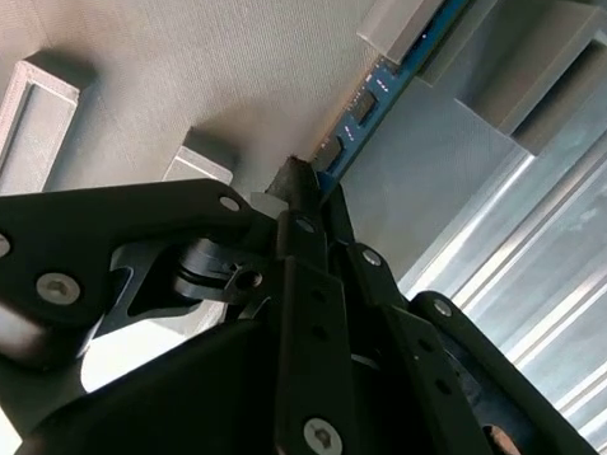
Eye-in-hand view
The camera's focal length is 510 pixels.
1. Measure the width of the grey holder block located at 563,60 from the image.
about 2.2cm
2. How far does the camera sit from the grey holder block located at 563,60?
about 12.1cm
